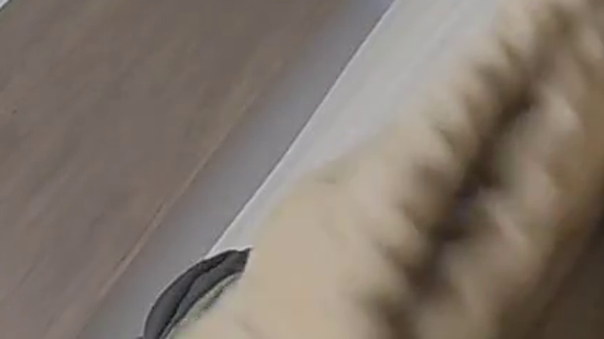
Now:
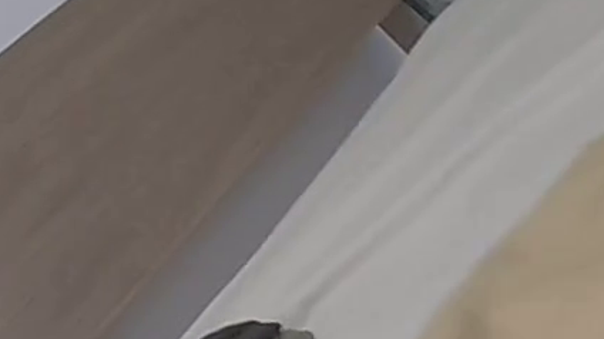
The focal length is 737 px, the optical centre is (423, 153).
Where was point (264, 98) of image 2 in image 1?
[257, 45]
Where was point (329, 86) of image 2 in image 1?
[325, 27]
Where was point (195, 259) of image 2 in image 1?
[198, 210]
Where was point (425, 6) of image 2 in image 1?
out of view
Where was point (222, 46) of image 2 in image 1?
out of view
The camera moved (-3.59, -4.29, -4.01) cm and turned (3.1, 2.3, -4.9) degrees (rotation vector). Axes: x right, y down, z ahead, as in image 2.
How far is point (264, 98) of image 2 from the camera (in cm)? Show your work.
Match in image 1: (257, 45)
Lens distortion: small
With the camera's turn undone = (257, 45) rotated by (-3.1, -2.3, 4.9) degrees = (235, 70)
Disparity in x = 235 − 264 = -29 px
Pixels from centre = 235 − 423 = -188 px
Depth = (focal length × move right − pixels from centre × move ahead) ÷ disparity = (737 × (-3.59) − (-188) × (-4.01)) ÷ (-29) = (-2645.83 − 753.88) ÷ (-29) = -3399.71 ÷ (-29) = 117.2 cm
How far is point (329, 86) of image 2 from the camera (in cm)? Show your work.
Match in image 1: (325, 27)
Lens distortion: small
With the camera's turn undone = (325, 27) rotated by (-3.1, -2.3, 4.9) degrees = (305, 58)
Disparity in y = 58 − 86 = -28 px
Pixels from centre = 58 − 153 = -95 px
Depth = (focal length × move down − pixels from centre × move ahead) ÷ disparity = (737 × (-4.29) − (-95) × (-4.01)) ÷ (-28) = (-3161.73 − 380.95) ÷ (-28) = -3542.68 ÷ (-28) = 126.5 cm
